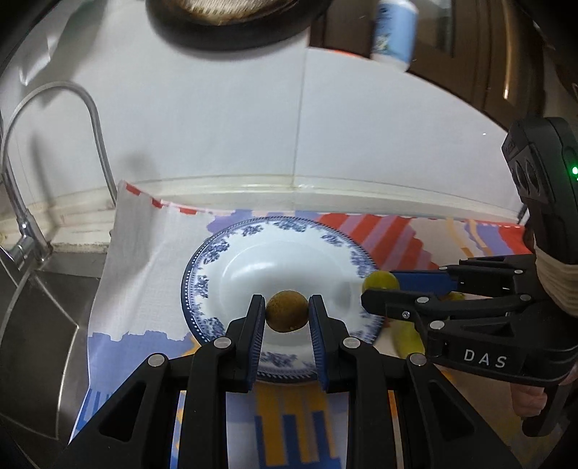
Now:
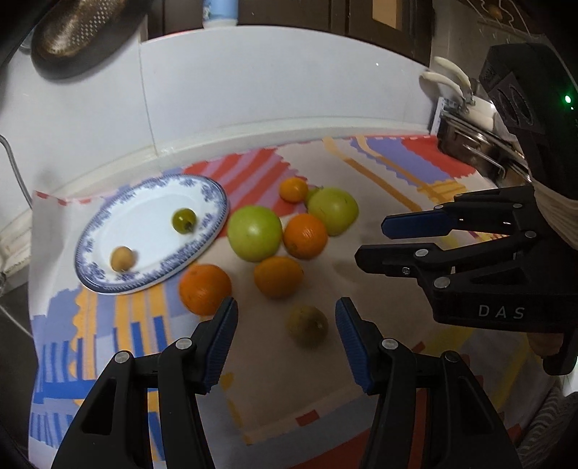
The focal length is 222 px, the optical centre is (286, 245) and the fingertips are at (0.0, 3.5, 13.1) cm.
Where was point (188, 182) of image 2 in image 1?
[330, 238]
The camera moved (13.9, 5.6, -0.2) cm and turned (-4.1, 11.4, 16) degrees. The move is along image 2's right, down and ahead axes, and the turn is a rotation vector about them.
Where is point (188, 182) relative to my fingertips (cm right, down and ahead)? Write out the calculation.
Match in image 1: (330, 238)
Lens distortion: too large to triangulate
Depth by eye: about 29.5 cm
Right of the camera: about -14.5 cm
Down from the camera: about -9.2 cm
Offset = (right, down, depth) - fingertips = (-14.5, -9.2, 29.5) - (0.0, 3.5, 13.1) = (-14.5, -12.7, 16.4) cm
Would the fingertips close on that exact spot? no
